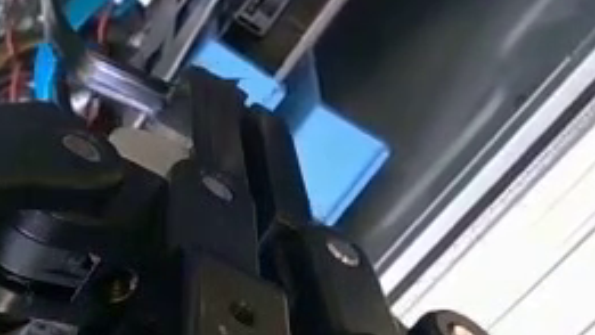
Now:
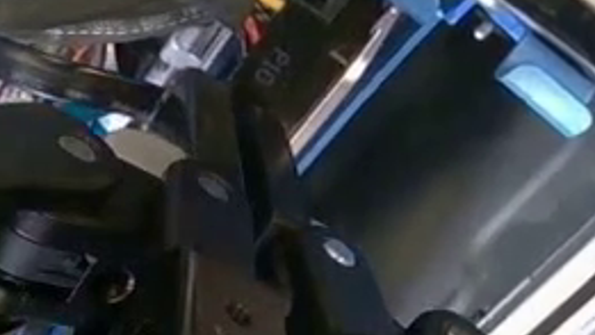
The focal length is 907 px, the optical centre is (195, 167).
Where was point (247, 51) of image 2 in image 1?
out of view
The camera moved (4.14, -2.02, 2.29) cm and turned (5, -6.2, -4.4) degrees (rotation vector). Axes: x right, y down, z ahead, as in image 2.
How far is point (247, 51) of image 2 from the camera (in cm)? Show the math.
Same point in image 1: out of view, so can't triangulate
Depth by eye ≈ 16.0 cm
